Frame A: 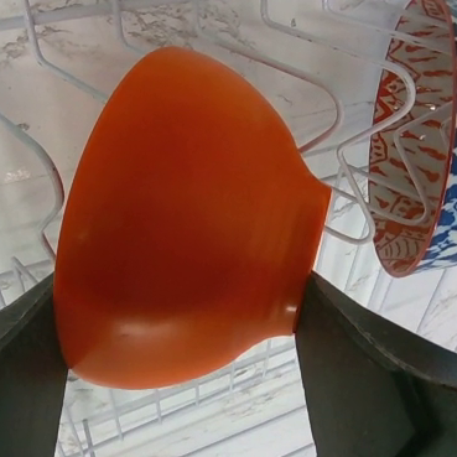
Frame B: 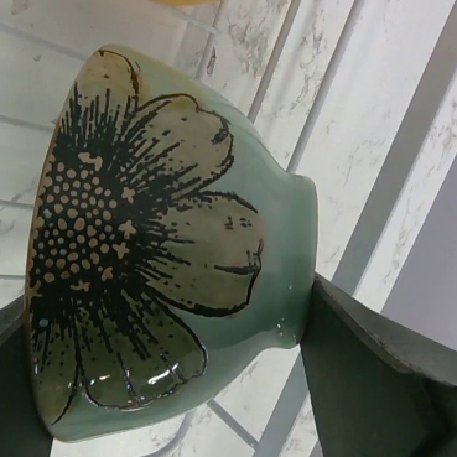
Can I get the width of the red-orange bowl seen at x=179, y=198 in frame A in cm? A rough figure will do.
7

